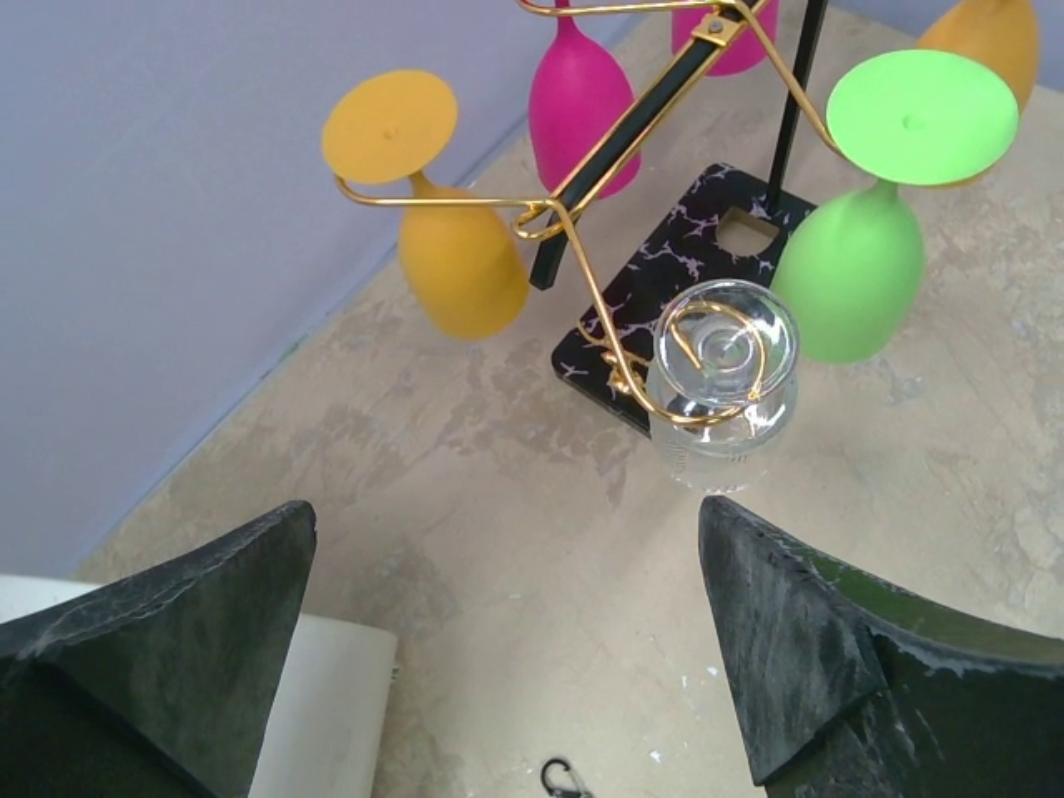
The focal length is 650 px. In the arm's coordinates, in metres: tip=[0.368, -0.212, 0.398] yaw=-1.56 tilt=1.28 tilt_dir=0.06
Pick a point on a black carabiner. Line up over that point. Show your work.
Black carabiner: pixel (556, 763)
Going straight down, the gripper lands at: (620, 651)
Error right in the image ≈ -0.051 m
Error up in the image ≈ -0.075 m
Image right, in the arm's axes = (cos(yaw), sin(yaw)) = (cos(-1.56), sin(-1.56)) = (0.011, -1.000)
Image up, in the arm's axes = (-sin(yaw), cos(yaw)) = (1.000, 0.011)
Move = error right × image right + error up × image up = -0.051 × (0.011, -1.000) + (-0.075) × (1.000, 0.011) = (-0.076, 0.050) m
Goal = tip + move = (0.368, -0.212) + (-0.076, 0.050) = (0.292, -0.162) m
Distance to move = √((-0.076)² + 0.050²) = 0.091 m
Lined up already (within 0.02 m)? 0.091 ≥ 0.02, so no
